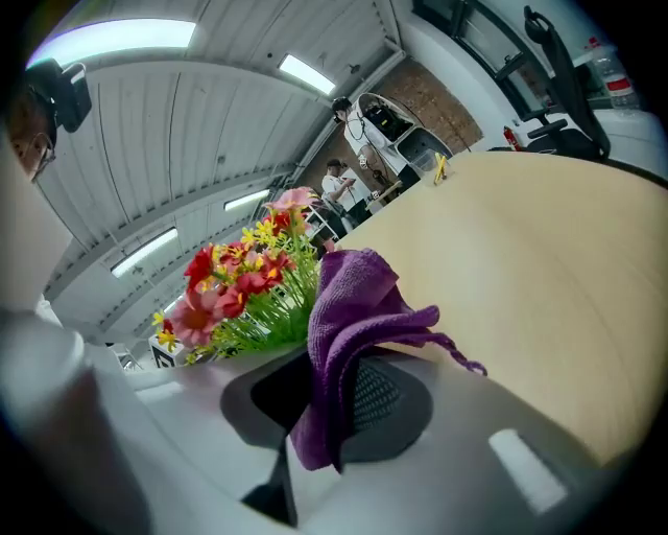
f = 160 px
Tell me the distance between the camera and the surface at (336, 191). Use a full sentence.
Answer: From the viewpoint of this photo, the surface at (336, 191) is 6.6 feet away.
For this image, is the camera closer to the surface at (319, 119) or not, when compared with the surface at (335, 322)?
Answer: Nope.
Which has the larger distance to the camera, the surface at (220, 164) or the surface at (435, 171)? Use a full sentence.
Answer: Comparing how far the surface at (220, 164) and the surface at (435, 171) are from the camera, the farther is the surface at (220, 164).
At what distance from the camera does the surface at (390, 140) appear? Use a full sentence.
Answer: The camera is separated from the surface at (390, 140) by 3.4 feet.
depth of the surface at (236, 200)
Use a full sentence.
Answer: From the lens, the surface at (236, 200) is about 9.4 feet away.
